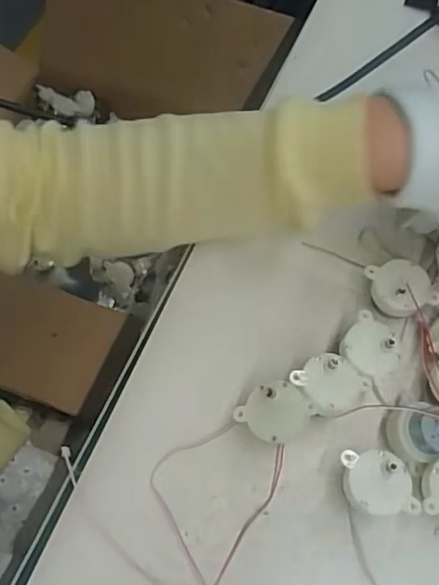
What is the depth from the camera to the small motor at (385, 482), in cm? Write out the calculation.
Opposite edges: (341, 452), (420, 513)
True size across the line of sight ≈ 5.2 cm
Size in the image = √((420 − 341)² + (513 − 452)²) = 100 px
Focal length ≈ 570 px
Depth = focal length × true size / size in the image = 570 × 5.2 / 100 = 29.6 cm
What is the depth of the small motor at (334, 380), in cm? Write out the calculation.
Opposite edges: (311, 357), (352, 409)
True size across the line of sight ≈ 3.7 cm
Size in the image = √((352 − 311)² + (409 − 357)²) = 66 px
Depth = focal length × true size / size in the image = 570 × 3.7 / 66 = 32.0 cm
